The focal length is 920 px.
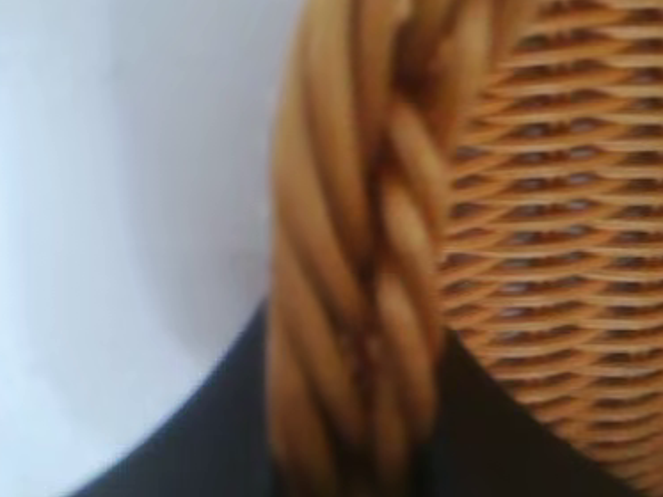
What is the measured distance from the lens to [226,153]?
0.559 feet

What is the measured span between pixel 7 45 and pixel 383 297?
8.8 cm

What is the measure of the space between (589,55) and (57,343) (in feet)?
0.37

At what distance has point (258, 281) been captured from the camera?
183mm

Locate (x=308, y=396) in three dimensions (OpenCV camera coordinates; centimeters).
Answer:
(-0.2, 1.5, 9.6)

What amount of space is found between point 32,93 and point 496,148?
84mm

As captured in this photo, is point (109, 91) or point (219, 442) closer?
point (219, 442)

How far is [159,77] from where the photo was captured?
16.1cm

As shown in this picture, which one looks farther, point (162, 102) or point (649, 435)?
point (649, 435)

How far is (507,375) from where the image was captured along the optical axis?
0.632 ft

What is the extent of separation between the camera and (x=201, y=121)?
167 millimetres

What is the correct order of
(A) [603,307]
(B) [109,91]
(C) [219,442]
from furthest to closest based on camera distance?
1. (A) [603,307]
2. (B) [109,91]
3. (C) [219,442]

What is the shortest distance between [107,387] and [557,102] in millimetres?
103

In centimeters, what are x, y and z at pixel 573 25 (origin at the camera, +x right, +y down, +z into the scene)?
(4.4, -4.1, 16.4)

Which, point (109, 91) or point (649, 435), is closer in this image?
point (109, 91)

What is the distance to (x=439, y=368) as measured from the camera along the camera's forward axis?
0.10 m

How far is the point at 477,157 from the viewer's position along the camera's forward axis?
0.563 ft

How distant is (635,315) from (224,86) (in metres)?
0.10

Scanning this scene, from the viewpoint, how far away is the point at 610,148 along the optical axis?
176 millimetres

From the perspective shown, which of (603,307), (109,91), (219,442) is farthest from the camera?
(603,307)

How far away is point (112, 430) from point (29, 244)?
0.04 meters

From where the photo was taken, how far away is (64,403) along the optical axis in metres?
0.18

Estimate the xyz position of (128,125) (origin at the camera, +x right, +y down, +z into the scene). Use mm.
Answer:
(-36, -22, 164)
